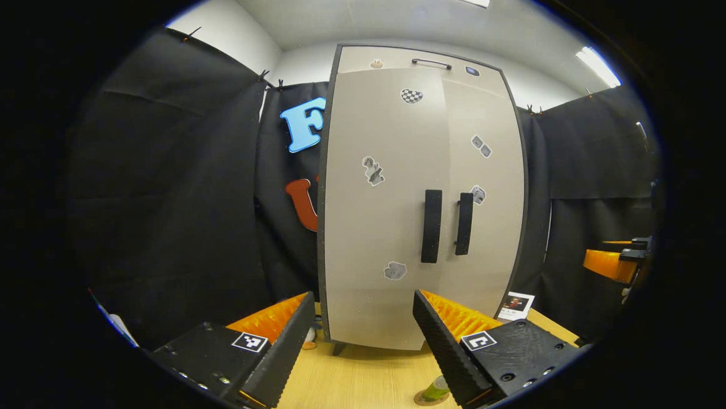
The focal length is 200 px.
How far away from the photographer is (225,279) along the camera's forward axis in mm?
768

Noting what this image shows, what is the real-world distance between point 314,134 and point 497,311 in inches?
50.81

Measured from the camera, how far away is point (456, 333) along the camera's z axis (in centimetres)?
7.5

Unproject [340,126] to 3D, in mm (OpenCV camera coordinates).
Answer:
(-54, -208, 439)

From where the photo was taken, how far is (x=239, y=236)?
36.03 inches

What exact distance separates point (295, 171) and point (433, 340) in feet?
3.828

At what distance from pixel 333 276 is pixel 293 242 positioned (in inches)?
31.21

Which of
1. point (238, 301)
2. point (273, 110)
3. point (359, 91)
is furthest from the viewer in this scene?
point (273, 110)

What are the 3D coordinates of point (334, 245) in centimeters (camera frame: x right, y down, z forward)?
(-6.7, 10.8, 46.2)

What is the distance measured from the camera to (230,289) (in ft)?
2.584

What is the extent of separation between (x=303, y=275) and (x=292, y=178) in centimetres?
70.4

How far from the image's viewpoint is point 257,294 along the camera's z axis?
1.011 m

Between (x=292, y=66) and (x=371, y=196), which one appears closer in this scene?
(x=371, y=196)

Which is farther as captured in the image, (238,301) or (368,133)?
(238,301)

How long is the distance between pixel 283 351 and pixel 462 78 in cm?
68.6

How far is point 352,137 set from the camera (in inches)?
17.00

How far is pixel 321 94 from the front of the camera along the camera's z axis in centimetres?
106.3

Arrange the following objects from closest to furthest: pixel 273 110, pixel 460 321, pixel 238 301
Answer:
pixel 460 321, pixel 238 301, pixel 273 110

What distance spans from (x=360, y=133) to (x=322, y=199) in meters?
0.190

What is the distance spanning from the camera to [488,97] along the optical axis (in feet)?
1.339

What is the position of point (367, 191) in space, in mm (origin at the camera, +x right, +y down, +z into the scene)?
(10, -31, 429)

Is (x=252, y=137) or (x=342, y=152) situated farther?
(x=252, y=137)

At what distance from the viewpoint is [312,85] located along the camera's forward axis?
1066 millimetres
